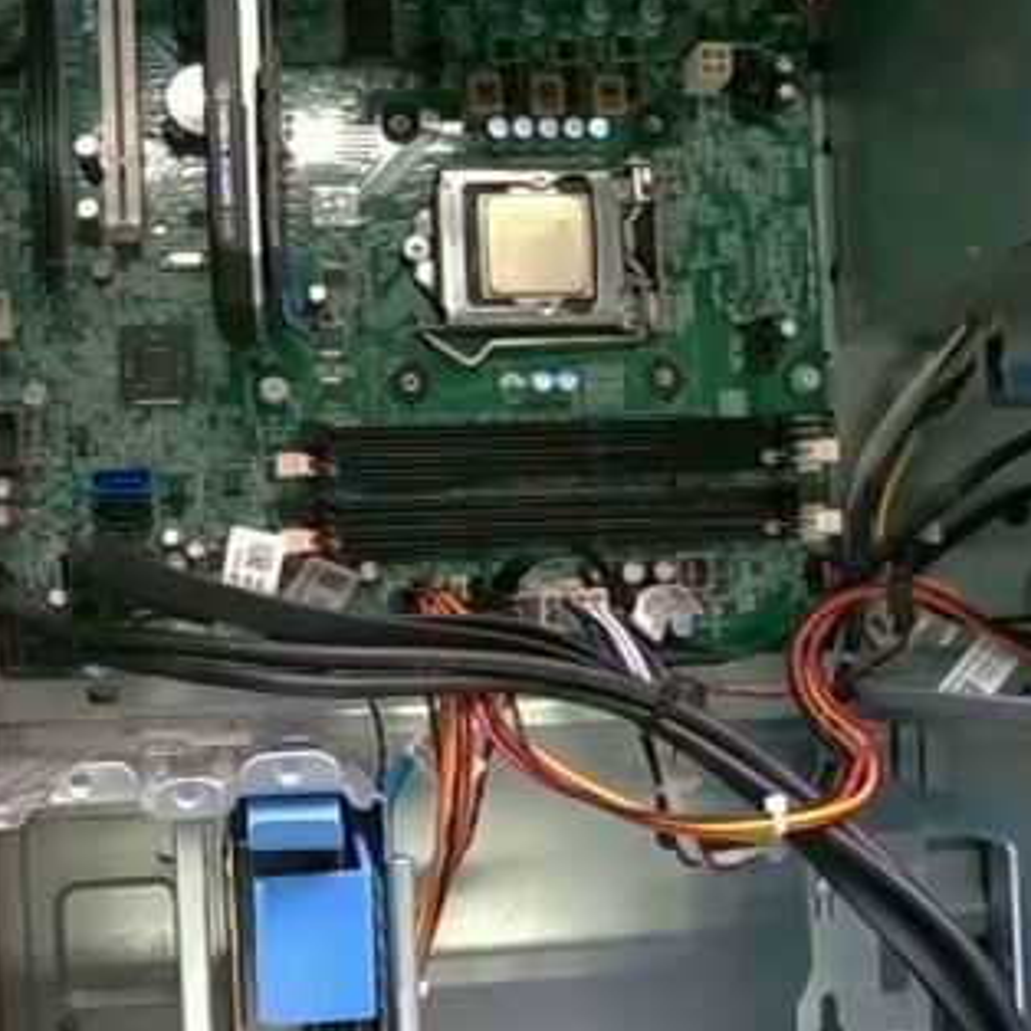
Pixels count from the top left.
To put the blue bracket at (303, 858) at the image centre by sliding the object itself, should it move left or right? right
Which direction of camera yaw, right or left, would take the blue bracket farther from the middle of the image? right
